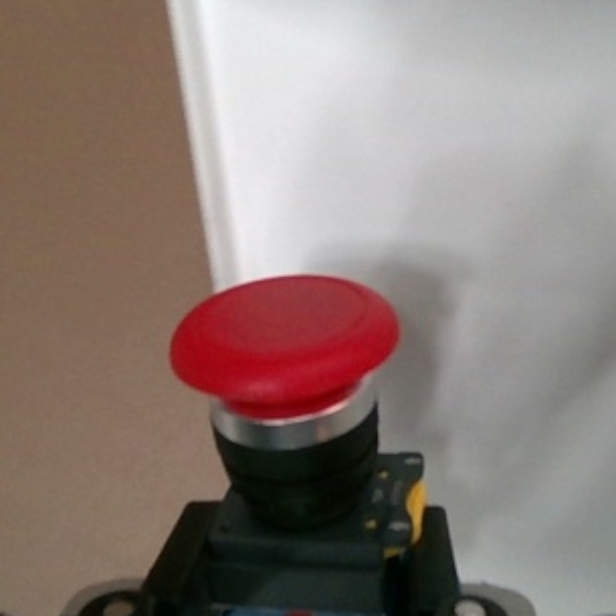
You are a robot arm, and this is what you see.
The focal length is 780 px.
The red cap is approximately 1.5 in in width.
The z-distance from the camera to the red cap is 4.9 in.
